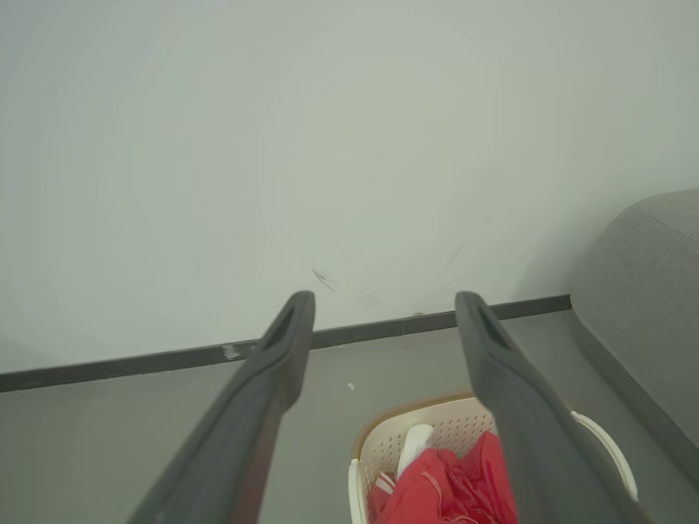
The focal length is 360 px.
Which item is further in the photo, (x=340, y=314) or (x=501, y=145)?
(x=340, y=314)

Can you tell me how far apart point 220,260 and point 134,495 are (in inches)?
14.14

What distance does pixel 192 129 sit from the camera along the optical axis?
1.651 ft

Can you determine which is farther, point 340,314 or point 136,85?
point 340,314

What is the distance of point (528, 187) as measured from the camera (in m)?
0.599

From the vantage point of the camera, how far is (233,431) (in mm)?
66

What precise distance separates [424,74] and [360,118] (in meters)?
0.109

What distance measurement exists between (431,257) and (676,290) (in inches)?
14.76

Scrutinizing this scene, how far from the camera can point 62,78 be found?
0.454m

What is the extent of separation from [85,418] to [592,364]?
928mm

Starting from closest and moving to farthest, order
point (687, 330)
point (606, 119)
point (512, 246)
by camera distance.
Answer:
point (687, 330) → point (606, 119) → point (512, 246)

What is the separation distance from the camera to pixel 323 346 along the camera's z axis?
2.415ft

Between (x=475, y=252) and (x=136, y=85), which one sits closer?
(x=136, y=85)

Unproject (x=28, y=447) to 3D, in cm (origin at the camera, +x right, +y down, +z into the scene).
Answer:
(-51.3, 29.7, 60.5)

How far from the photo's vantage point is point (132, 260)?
609mm

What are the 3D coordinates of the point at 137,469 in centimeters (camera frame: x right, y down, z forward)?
(-31.6, 31.3, 56.7)

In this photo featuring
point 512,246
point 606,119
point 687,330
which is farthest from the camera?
point 512,246

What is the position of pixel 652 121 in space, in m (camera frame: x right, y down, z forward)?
(0.519, -0.243, 0.541)

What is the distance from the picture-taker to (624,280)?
1.646 ft

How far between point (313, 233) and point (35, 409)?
1.891 ft

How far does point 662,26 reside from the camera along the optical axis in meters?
0.455

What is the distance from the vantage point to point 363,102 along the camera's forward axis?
499mm

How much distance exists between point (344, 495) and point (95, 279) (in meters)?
0.520
